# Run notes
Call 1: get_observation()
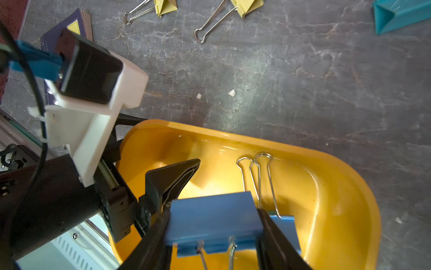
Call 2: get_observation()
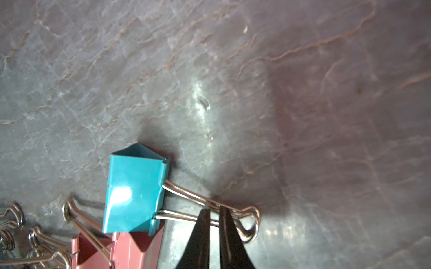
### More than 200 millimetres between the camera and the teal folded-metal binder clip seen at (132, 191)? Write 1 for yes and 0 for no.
0

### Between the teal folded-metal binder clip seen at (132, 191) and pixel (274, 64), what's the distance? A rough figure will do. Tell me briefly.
Straight line: 111 millimetres.

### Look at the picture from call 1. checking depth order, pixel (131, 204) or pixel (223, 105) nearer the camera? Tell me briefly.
Going with pixel (131, 204).

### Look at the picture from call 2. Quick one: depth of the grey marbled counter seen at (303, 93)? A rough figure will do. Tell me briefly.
83 millimetres.

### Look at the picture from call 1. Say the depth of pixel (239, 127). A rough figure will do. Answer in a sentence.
I'd estimate 203 millimetres.

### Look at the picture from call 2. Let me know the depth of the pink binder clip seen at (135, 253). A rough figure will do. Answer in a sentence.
I'd say 98 millimetres.

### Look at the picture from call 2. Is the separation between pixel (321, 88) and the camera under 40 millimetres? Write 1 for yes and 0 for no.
0

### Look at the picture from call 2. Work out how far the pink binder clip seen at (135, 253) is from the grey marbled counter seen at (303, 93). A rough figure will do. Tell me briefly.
Close to 138 millimetres.

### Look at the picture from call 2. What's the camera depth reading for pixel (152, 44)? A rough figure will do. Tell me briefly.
Close to 99 millimetres.

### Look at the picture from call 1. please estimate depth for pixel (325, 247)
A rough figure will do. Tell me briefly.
Estimated at 161 millimetres.

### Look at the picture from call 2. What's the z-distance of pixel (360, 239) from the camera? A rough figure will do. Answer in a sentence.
It's roughly 86 millimetres from the lens.

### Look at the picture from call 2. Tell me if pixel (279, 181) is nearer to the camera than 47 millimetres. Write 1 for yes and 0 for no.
0

